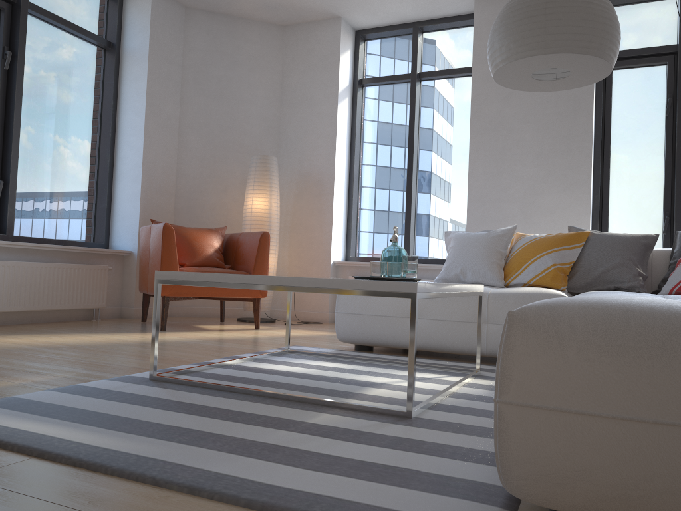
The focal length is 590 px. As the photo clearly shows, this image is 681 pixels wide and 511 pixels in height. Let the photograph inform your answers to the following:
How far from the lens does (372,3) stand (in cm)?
548

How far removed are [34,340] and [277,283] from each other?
209 cm

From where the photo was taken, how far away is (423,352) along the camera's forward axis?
3.73m

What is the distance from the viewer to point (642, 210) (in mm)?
5014

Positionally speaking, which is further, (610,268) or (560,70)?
(610,268)

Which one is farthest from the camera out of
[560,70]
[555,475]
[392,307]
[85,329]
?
[85,329]

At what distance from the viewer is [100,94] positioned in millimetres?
5386

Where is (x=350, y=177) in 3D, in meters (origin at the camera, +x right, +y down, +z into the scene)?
(0.11, -0.79, 6.03)

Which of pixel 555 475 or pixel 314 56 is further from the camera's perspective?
pixel 314 56

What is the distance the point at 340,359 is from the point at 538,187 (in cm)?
268

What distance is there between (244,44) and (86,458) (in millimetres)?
5250

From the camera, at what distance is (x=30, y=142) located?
476 centimetres

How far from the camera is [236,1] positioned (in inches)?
219

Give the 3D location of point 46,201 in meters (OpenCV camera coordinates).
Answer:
(-2.45, -0.45, 4.90)

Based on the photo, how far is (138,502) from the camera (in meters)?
1.15

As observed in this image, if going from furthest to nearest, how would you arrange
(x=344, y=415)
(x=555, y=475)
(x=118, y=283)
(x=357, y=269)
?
1. (x=357, y=269)
2. (x=118, y=283)
3. (x=344, y=415)
4. (x=555, y=475)

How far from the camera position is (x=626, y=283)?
3.52m

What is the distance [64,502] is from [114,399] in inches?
33.9

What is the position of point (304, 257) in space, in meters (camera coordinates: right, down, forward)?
(-0.35, 0.02, 5.82)

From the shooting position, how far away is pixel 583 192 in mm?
4780

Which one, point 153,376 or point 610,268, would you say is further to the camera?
point 610,268

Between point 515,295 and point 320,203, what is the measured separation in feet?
9.51

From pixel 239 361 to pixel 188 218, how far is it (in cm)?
310
